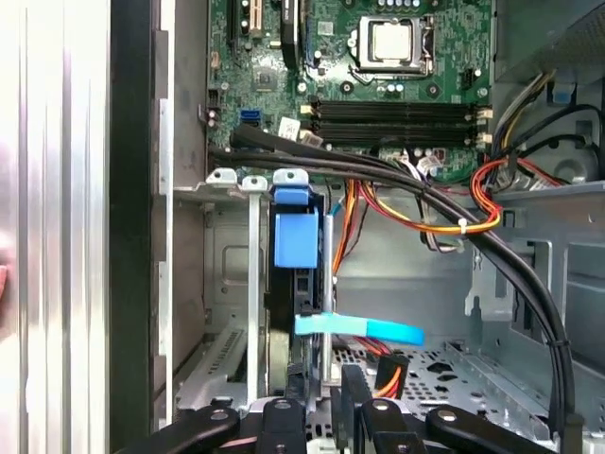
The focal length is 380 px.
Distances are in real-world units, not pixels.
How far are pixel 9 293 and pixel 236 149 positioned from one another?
0.26 metres

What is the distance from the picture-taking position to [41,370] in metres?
0.35

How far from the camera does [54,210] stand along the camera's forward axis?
341 millimetres

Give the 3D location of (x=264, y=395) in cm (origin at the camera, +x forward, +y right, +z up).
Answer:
(19.1, -2.0, -8.4)

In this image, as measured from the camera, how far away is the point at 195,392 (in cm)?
20.4

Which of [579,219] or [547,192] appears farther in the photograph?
[547,192]

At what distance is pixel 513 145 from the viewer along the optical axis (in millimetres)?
313

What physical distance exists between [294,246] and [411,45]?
0.23 metres

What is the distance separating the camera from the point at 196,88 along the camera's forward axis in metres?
0.29

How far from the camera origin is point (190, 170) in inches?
11.21

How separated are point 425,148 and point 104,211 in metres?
0.29

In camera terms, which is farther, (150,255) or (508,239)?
(508,239)

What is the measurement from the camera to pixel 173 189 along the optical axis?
18.0cm

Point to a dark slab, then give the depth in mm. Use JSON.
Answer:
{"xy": [295, 283], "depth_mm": 191}

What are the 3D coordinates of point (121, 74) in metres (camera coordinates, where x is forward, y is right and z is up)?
(0.166, -0.081, 0.071)

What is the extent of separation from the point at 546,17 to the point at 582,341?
0.774 feet

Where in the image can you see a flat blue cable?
(359, 327)

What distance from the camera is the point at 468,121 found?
0.32 meters

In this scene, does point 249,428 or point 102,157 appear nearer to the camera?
point 249,428
